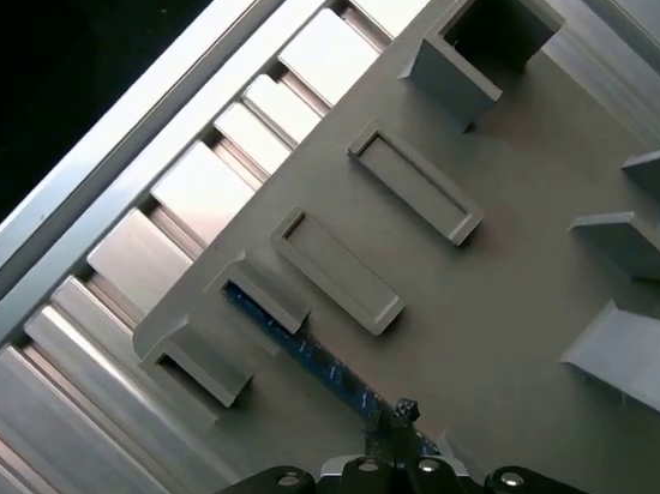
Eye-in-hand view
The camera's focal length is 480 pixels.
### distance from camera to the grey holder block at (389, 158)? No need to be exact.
Approximately 19 cm.

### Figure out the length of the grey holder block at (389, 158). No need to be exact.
Approximately 6 cm.

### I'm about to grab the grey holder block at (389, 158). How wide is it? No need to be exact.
Approximately 2 cm.

